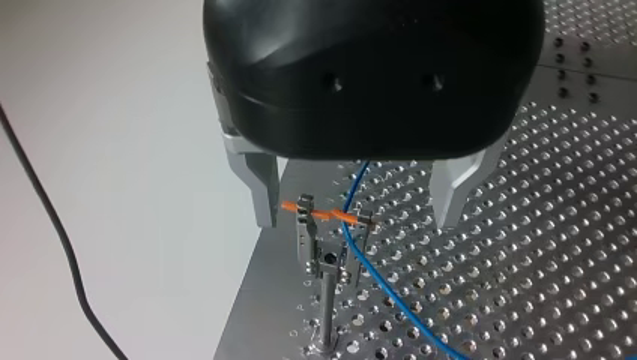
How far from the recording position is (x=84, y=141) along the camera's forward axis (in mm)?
442

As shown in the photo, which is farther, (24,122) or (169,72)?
(169,72)

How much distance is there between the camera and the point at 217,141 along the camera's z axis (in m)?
0.443

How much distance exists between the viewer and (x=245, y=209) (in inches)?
15.51

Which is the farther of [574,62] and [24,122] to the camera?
[574,62]

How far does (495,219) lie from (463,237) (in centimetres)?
3.3

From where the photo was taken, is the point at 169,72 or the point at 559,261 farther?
the point at 169,72

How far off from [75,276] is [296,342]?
0.152m

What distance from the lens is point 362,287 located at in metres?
0.348

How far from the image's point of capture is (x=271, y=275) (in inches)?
13.91

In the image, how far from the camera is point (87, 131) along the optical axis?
0.450 metres

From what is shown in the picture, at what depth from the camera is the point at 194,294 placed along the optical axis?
13.65 inches

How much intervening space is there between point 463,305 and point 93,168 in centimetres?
34.2

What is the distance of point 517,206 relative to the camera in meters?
0.396

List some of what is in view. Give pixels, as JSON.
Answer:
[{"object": "clip", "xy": [328, 219]}]

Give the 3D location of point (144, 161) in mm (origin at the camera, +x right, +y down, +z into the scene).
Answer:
(-167, -31, 427)

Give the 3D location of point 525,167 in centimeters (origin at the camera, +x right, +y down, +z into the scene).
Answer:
(18.7, -2.5, 42.5)

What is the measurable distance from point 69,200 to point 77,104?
0.422 ft
